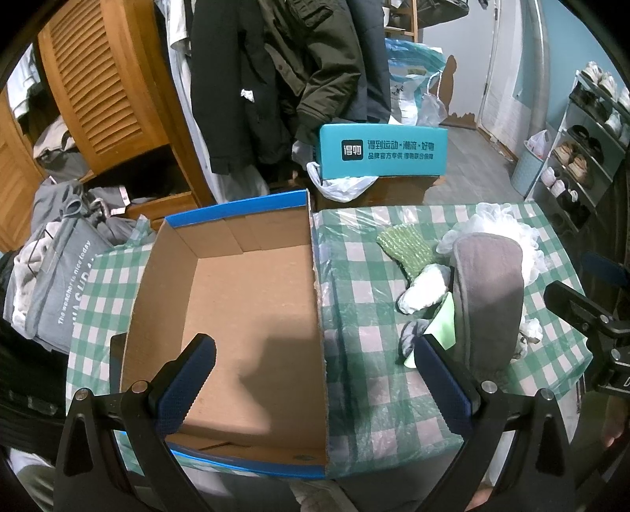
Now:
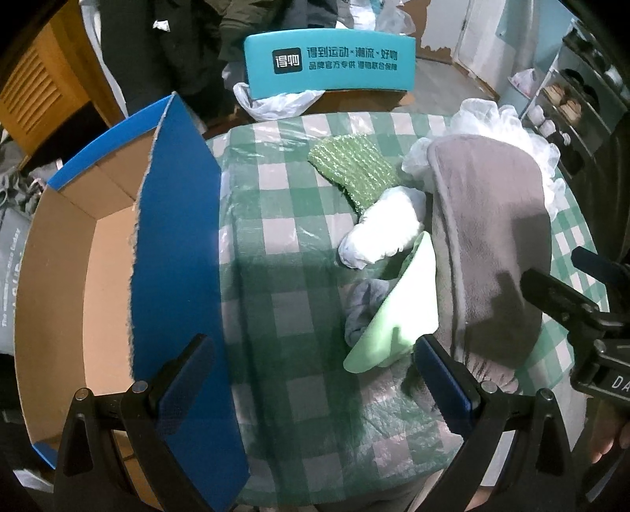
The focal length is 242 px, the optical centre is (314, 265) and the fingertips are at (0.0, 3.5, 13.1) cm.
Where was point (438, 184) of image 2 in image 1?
[457, 265]
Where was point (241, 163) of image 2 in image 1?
[334, 240]
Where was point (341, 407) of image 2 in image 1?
[397, 397]
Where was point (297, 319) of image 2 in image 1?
[372, 342]
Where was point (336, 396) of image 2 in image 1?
[394, 390]
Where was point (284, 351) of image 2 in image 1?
[365, 362]
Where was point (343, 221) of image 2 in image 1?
[399, 284]
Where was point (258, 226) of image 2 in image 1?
[349, 284]
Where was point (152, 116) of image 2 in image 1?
[284, 201]
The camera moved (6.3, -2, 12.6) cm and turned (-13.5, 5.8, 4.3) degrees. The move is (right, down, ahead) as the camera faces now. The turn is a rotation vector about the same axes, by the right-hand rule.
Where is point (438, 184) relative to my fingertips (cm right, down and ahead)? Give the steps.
In image 1: (457, 265)
Lens distortion: too large to triangulate
Estimated depth ≈ 14.1 cm
Right of the camera ≈ 8.4 cm
Down from the camera ≈ -5.4 cm
Offset = (right, down, depth) − fingertips = (8.4, -5.4, 14.1) − (0.0, 3.5, 13.1) = (8.4, -8.9, 1.0) cm
Between the fingers? no
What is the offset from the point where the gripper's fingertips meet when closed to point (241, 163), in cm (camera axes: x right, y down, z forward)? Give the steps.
In image 1: (334, 240)
Lens distortion: too large to triangulate
Estimated depth ≈ 23.0 cm
Right of the camera ≈ -7.6 cm
Down from the camera ≈ -10.7 cm
Offset = (right, down, depth) − fingertips = (-7.6, -10.7, 23.0) − (0.0, 3.5, 13.1) = (-7.6, -14.2, 9.9) cm
Between the fingers? no
